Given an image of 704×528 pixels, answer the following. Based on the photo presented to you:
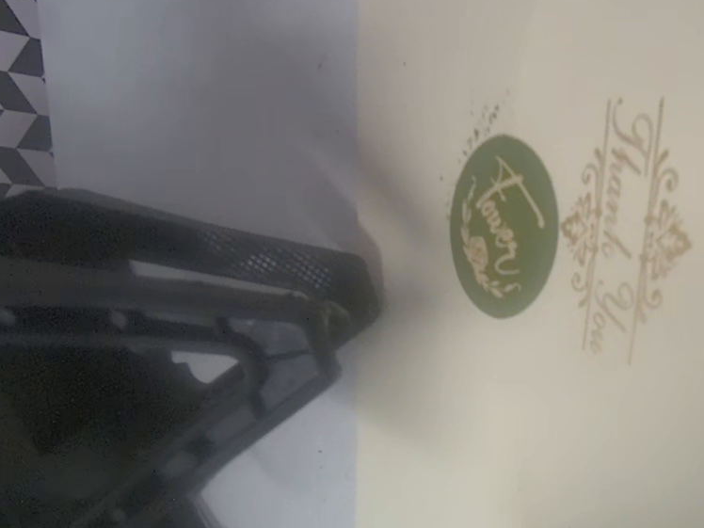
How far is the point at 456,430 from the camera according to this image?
0.417ft

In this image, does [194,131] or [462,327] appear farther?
[194,131]

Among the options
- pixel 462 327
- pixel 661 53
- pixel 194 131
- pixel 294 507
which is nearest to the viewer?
pixel 661 53

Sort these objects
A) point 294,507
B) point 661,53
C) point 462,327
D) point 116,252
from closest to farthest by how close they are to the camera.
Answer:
point 661,53 → point 462,327 → point 116,252 → point 294,507

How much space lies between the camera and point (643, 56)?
88 mm

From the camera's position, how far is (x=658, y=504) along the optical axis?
84mm

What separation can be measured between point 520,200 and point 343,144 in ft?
0.206

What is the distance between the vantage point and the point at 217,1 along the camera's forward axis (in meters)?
0.228

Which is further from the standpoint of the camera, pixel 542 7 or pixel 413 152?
pixel 413 152

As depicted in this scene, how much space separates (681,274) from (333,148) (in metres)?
0.101

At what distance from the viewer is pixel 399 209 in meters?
0.142

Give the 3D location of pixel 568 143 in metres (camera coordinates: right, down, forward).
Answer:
(0.035, -0.018, 0.100)

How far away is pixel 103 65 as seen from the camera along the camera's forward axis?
14.42 inches

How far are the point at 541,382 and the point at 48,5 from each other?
0.450m

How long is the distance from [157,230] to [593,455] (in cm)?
11.2

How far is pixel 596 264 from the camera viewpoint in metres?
0.095

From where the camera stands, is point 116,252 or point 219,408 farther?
point 116,252

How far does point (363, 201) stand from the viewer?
0.156 meters

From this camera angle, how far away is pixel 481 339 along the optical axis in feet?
0.393

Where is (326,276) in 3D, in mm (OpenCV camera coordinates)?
(-4, 3, 152)

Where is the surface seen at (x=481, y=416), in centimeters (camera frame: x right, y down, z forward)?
(2.6, 2.8, 12.0)

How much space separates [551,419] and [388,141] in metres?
0.069

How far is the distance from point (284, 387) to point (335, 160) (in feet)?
0.197
